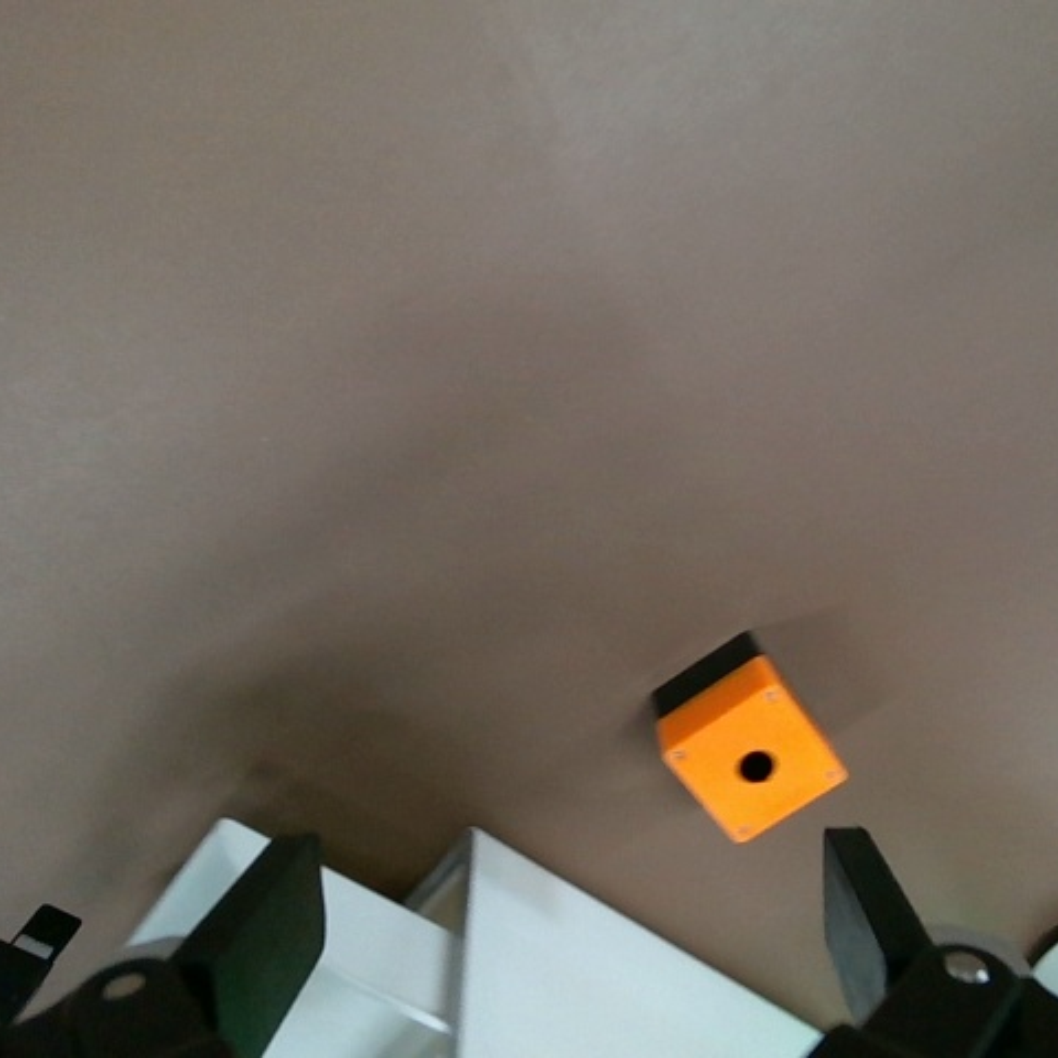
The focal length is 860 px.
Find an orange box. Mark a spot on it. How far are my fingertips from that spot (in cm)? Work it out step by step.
Where the fingertips would meet: at (572, 843), depth ≈ 16.4 cm
Orange box: at (739, 739), depth ≈ 45.6 cm
Forward = object depth - fingertip depth = 45.6 - 16.4 = 29.2 cm
Right of the fingertips ≈ 7.0 cm
Down from the fingertips ≈ 5.1 cm
Straight-line distance = sqrt(forward^2 + right^2 + down^2) = sqrt(29.2^2 + 7.0^2 + 5.1^2) = 30.5 cm
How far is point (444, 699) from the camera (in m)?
0.50
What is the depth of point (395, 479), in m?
0.45
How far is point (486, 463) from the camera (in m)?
0.45
